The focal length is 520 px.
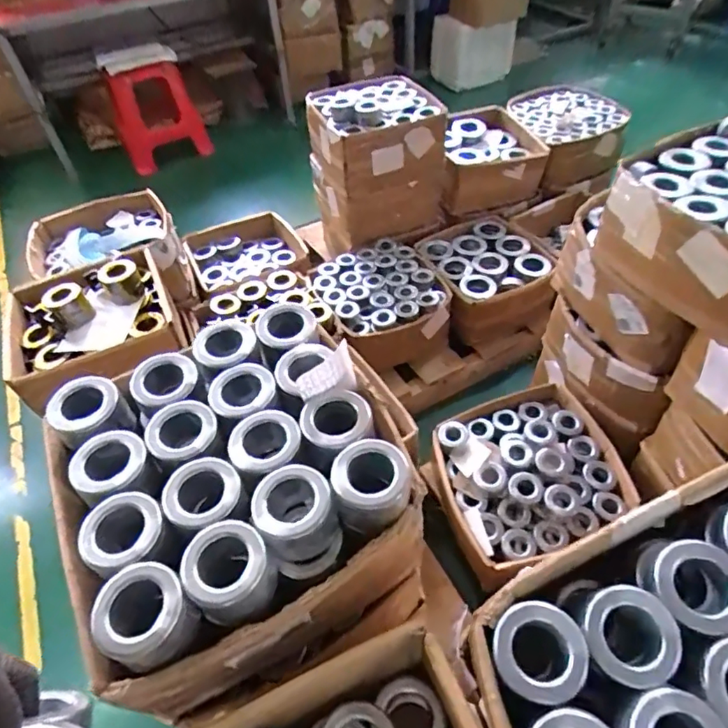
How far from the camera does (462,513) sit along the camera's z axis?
3.358 feet

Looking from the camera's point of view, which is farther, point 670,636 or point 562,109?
point 562,109

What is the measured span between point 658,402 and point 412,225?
91.2cm

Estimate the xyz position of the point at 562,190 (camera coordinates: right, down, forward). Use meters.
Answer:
(0.711, -0.621, 1.866)

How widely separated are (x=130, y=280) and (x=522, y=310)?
1096 millimetres

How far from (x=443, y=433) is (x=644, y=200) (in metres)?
0.57

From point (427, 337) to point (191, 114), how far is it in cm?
170.2

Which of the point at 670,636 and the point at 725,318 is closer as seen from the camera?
the point at 670,636

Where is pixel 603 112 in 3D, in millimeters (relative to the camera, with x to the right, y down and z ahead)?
(898, -940, 1952)

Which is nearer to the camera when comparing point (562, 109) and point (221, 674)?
point (221, 674)

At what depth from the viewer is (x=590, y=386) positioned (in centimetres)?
116.3

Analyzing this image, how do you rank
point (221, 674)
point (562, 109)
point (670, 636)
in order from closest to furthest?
point (670, 636), point (221, 674), point (562, 109)

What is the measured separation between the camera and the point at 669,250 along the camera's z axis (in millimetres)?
820

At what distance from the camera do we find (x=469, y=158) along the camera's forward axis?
166.1cm

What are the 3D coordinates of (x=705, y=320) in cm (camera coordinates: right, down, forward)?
(54.1, -6.9, 82.7)

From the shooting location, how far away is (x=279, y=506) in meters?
0.50

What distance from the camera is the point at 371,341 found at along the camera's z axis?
1.36 meters

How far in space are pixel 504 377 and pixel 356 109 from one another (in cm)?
88.6

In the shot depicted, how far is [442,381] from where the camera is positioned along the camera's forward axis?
1.49 meters

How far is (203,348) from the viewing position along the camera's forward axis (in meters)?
0.59

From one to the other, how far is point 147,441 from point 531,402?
91.8 centimetres

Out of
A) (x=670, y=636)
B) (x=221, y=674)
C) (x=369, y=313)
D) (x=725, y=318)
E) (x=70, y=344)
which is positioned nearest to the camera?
(x=670, y=636)

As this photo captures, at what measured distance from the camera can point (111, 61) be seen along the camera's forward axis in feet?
6.87
